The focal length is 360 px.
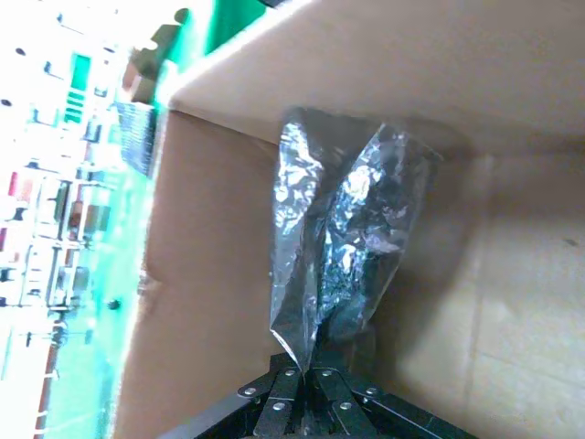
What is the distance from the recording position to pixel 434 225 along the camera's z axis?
0.772 feet

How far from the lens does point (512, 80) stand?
0.125 m

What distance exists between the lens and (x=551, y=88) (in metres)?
0.127

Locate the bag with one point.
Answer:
[338,238]

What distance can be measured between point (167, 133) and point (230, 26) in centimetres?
64.5

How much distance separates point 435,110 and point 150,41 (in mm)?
920

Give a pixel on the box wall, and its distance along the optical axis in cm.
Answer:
(211, 275), 23.3 cm

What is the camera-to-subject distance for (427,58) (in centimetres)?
12.1

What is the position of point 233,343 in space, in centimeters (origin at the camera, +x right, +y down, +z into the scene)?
(-3.9, 8.6, 24.7)

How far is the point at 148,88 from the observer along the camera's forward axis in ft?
3.232

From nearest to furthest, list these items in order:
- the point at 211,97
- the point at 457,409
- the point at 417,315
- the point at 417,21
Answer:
the point at 417,21, the point at 211,97, the point at 457,409, the point at 417,315

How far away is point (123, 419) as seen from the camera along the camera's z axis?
20.6cm

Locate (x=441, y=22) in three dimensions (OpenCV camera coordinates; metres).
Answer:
(0.044, -0.056, 0.102)

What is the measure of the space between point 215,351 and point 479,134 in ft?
0.671

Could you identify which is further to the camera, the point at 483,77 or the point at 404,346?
the point at 404,346

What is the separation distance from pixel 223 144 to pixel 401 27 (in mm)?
146

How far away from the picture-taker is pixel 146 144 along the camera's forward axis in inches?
34.81

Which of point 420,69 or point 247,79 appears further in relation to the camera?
point 247,79

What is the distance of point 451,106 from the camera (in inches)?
6.03
